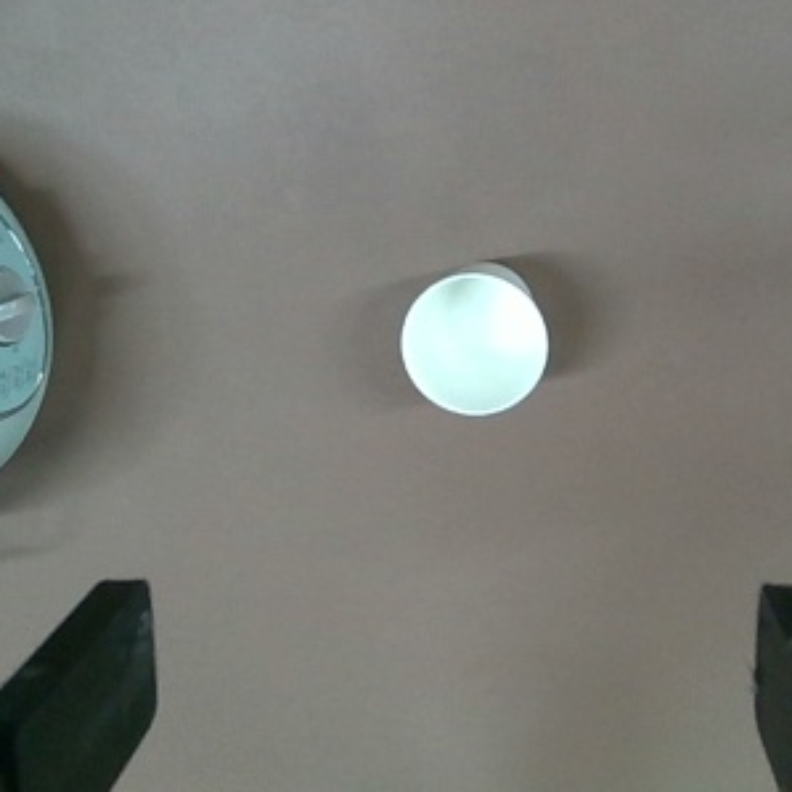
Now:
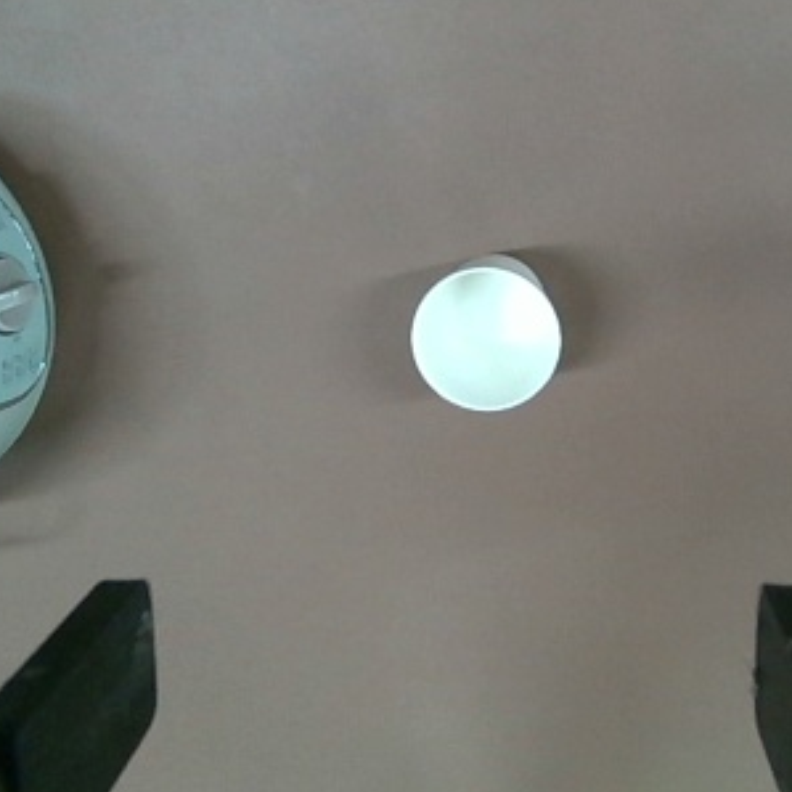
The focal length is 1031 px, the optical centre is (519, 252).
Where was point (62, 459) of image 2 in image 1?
[61, 470]
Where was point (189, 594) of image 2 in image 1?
[188, 599]
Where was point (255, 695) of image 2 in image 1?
[253, 703]
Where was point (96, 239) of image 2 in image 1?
[93, 253]
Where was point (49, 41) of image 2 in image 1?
[45, 59]
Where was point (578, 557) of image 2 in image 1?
[571, 562]
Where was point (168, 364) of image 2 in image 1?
[164, 375]
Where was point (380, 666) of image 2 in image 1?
[376, 672]
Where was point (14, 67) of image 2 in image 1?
[12, 85]
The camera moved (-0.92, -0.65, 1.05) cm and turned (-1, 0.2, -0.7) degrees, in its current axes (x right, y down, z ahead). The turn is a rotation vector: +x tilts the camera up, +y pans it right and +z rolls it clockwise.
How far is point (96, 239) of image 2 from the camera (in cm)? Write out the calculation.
Same point in image 1: (93, 253)
Lens distortion: small
Corrected for the turn = (93, 253) rotated by (1, -0.2, 0.7) degrees = (89, 230)
Shift in y = 230 - 239 = -9 px, too small to triangulate
Depth ~ 61.3 cm
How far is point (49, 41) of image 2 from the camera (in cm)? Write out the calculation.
Same point in image 1: (45, 59)
Lens distortion: small
Corrected for the turn = (45, 59) rotated by (1, -0.2, 0.7) degrees = (41, 34)
Shift in x = 41 - 49 = -8 px, too small to triangulate
Depth ~ 59.0 cm
